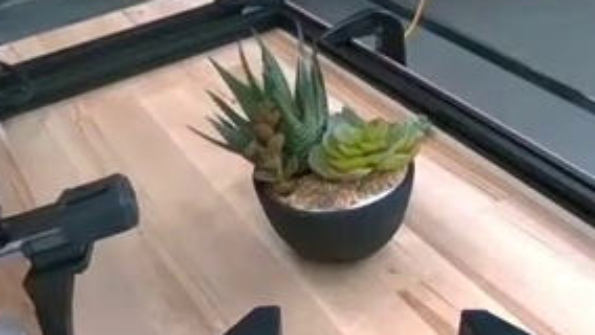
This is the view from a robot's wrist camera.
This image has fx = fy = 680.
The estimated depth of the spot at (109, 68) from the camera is 69.6 cm.
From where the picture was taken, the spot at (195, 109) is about 63.0 cm away.
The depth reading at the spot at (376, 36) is 68.3 cm.
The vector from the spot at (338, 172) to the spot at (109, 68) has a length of 37.4 cm.
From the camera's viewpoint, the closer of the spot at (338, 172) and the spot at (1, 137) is the spot at (338, 172).
